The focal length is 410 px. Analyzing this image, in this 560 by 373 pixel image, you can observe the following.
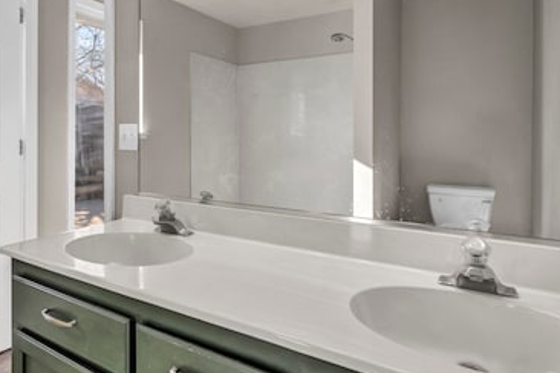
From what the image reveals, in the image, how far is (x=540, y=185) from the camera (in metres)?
1.15

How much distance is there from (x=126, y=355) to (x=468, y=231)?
0.90m

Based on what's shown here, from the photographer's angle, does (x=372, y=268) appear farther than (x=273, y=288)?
Yes

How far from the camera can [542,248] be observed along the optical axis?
1094 mm

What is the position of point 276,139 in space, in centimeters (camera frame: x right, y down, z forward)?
(-2, -16, 142)

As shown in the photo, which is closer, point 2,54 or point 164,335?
point 164,335

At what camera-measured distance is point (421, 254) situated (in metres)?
1.20

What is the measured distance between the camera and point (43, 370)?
1.13 m

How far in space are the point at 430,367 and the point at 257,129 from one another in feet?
3.07

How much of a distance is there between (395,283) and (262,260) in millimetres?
351

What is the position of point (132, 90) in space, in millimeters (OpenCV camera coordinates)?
(-632, -409, 1659)

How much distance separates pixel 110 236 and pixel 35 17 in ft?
5.04

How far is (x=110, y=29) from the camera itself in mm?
1665

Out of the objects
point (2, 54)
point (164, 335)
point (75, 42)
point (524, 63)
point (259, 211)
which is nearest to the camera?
point (164, 335)

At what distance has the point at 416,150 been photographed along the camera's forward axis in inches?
48.3

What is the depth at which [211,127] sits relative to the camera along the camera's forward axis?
1.54 m

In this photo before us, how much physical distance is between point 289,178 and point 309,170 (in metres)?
0.08

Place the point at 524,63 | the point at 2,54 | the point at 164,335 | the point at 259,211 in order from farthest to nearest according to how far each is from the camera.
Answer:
the point at 2,54 > the point at 259,211 > the point at 524,63 > the point at 164,335

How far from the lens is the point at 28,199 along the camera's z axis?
2.15 meters

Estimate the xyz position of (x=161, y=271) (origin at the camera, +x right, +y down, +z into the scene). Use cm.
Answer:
(-31, 22, 106)

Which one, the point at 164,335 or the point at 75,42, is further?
the point at 75,42

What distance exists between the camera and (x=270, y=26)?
54.5 inches

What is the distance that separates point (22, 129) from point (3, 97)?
206 millimetres
